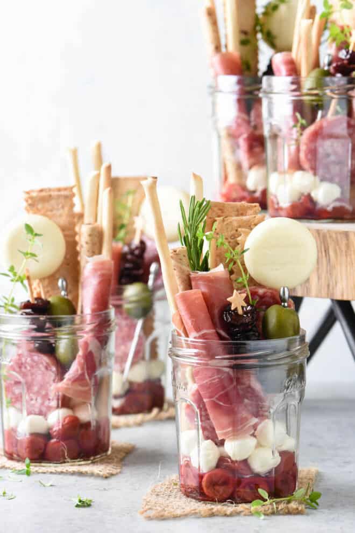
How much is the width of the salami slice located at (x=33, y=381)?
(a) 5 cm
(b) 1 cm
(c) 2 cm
(a) 5 cm
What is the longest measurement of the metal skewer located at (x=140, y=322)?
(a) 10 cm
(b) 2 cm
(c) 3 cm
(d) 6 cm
(a) 10 cm
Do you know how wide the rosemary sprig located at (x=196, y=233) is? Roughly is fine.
2 cm
